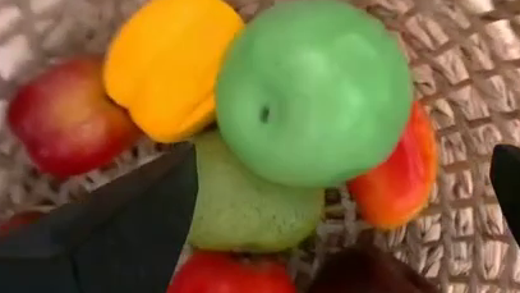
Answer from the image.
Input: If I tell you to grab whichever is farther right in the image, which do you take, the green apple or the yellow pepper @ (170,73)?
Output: The green apple
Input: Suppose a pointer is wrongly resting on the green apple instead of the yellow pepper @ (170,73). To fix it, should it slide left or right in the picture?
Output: Left
